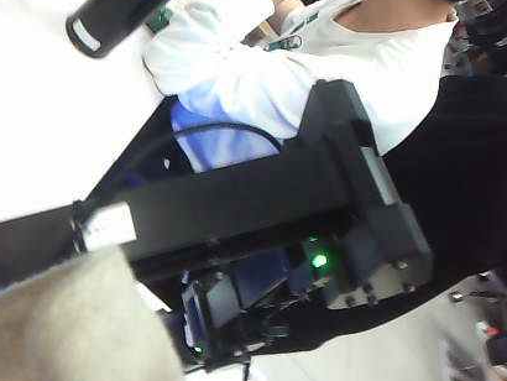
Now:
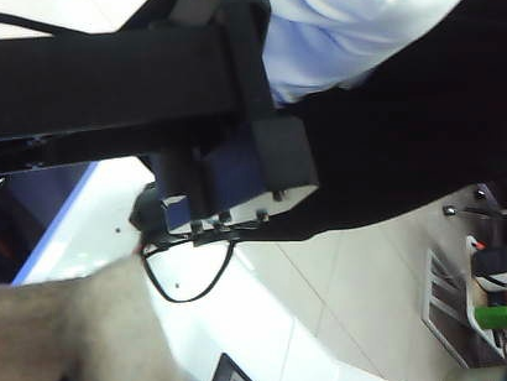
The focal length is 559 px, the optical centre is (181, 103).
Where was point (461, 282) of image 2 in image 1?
[479, 373]
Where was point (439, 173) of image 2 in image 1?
[437, 269]
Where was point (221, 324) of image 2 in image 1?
out of view
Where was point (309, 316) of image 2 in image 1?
out of view
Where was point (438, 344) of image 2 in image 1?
out of view
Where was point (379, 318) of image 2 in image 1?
out of view
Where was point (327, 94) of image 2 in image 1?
hidden
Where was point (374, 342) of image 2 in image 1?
out of view
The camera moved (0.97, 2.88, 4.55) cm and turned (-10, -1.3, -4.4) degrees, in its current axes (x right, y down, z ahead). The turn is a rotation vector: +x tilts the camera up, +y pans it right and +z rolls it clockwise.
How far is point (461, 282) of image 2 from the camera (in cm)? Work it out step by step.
Same point in image 1: (479, 373)
Lens distortion: small
Corrected for the turn = (479, 373) rotated by (10, 1.3, 4.4) degrees = (458, 284)
Parallax in x = 458 − 461 = -3 px, too small to triangulate
Depth by eye ≈ 317.6 cm
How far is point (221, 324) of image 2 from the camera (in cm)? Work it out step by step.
Same point in image 1: out of view, so can't triangulate
Depth by eye ≈ 71.2 cm
